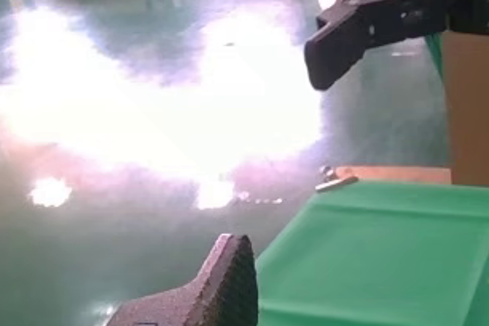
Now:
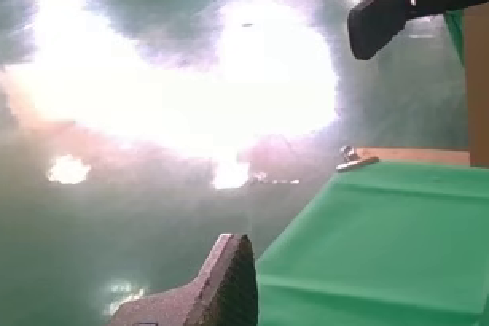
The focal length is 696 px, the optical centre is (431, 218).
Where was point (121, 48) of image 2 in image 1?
[103, 69]
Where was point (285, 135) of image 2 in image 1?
[268, 155]
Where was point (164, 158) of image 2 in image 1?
[146, 179]
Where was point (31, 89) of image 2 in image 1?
[11, 112]
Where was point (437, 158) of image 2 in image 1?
[418, 175]
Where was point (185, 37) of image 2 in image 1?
[167, 57]
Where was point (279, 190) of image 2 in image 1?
[262, 209]
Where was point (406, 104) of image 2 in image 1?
[389, 121]
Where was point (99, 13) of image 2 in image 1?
[81, 34]
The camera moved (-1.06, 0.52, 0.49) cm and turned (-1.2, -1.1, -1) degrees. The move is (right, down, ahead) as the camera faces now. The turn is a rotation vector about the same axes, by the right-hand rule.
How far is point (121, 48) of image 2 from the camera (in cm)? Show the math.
Same point in image 1: (103, 69)
Lens distortion: small
With the camera's turn undone = (103, 69) rotated by (1.2, 1.1, 1) degrees = (120, 49)
Disparity in x = 120 - 121 = -1 px, too small to triangulate
Depth by eye ≈ 331.3 cm
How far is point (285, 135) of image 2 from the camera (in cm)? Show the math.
Same point in image 1: (268, 155)
Lens distortion: small
With the camera's turn undone = (268, 155) rotated by (1.2, 1.1, 1) degrees = (283, 138)
Disparity in y = 138 - 135 = 3 px, too small to triangulate
Depth by eye ≈ 255.0 cm
